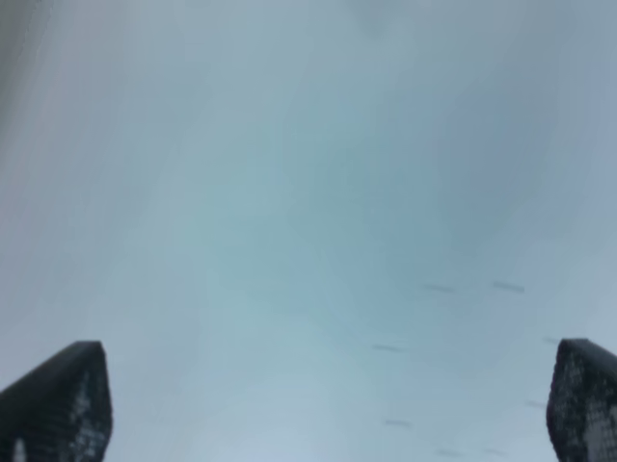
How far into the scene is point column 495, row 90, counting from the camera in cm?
approx. 25.1cm

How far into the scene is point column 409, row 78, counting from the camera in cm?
approx. 25.2cm

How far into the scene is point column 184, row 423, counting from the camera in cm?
approx. 27.6cm

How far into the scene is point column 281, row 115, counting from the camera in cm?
approx. 25.6cm

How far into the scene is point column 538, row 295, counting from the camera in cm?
approx. 26.2cm

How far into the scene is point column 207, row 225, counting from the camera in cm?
approx. 26.3cm

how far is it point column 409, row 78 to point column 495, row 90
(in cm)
approx. 3.7cm

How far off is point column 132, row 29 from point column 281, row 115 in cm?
approx. 7.3cm

